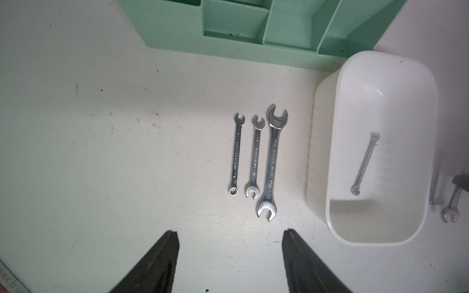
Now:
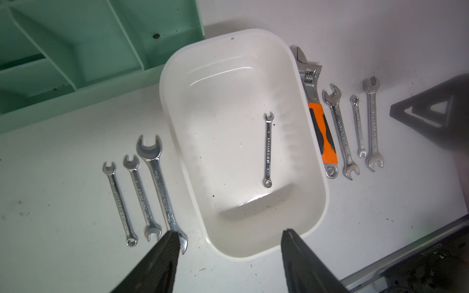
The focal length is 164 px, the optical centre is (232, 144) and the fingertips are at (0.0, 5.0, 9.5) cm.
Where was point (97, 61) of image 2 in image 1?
[278, 29]
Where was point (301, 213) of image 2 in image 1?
[373, 229]
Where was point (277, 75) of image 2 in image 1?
[400, 106]
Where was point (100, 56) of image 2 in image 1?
[281, 26]
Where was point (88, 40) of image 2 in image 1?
[278, 9]
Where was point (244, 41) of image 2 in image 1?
[404, 68]
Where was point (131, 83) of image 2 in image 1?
[295, 59]
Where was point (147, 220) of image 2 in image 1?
[253, 177]
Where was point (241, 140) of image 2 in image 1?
[348, 145]
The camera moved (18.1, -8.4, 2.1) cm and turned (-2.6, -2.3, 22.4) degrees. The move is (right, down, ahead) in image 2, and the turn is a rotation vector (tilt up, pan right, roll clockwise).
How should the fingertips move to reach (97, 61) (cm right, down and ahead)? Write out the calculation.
Match in image 1: (278, 29)
Lens distortion: small
With the camera's turn undone = (278, 29) rotated by (2.6, 2.3, -22.4) degrees = (236, 6)
Parallax in x = 236 − 97 = 139 px
Pixels from centre = 236 − 232 = 4 px
Depth = (focal length × move right − pixels from centre × move ahead) / parallax = (164 × 18.1 − 4 × 2.1) / 139 = (2968.4 − 8.4) / 139 = 2960 / 139 = 21.3 cm
Right of the camera ≈ -17.5 cm
Down from the camera ≈ -10.1 cm
From the fingertips = (right, down, depth) − fingertips = (-17.5, -10.1, 21.3) − (0.0, 5.0, 9.5) = (-17.5, -15.1, 11.8) cm
Between the fingers? no
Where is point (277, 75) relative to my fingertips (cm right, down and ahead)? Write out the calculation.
Match in image 1: (400, 106)
Lens distortion: small
With the camera's turn undone = (400, 106) rotated by (2.6, 2.3, -22.4) degrees = (387, 30)
Parallax in x = 387 − 277 = 110 px
Pixels from centre = 387 − 232 = 155 px
Depth = (focal length × move right − pixels from centre × move ahead) / parallax = (164 × 18.1 − 155 × 2.1) / 110 = (2968.4 − 325.5) / 110 = 2642.9 / 110 = 24.0 cm
Right of the camera ≈ 6.5 cm
Down from the camera ≈ -9.5 cm
From the fingertips = (right, down, depth) − fingertips = (6.5, -9.5, 24.0) − (0.0, 5.0, 9.5) = (6.5, -14.5, 14.5) cm
Between the fingers? no
